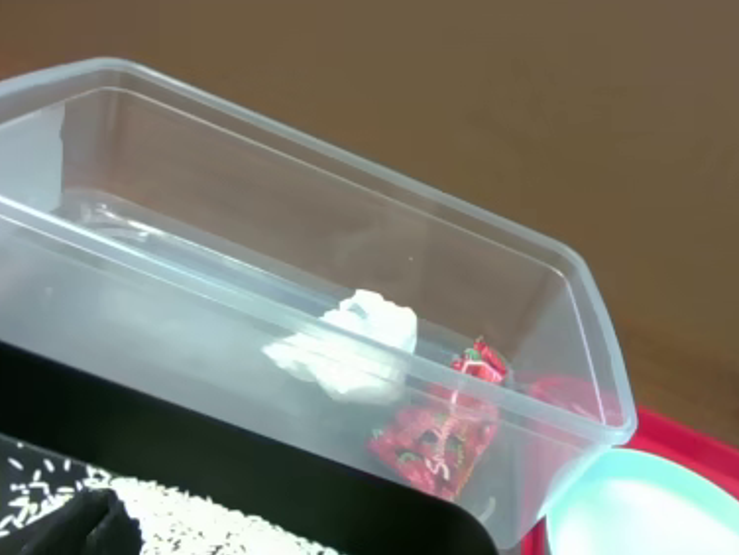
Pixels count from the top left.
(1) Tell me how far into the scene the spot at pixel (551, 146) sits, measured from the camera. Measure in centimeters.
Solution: 56.3 cm
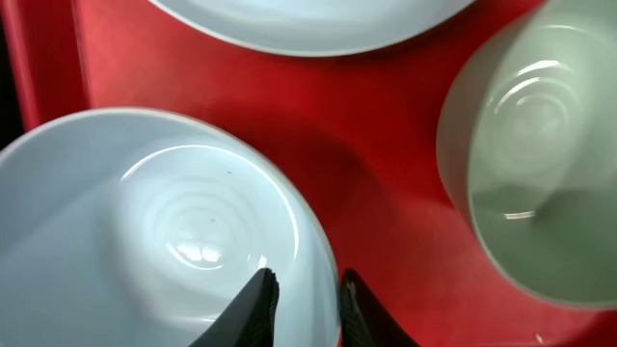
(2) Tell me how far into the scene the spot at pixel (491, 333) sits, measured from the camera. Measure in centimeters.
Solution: 17.6 cm
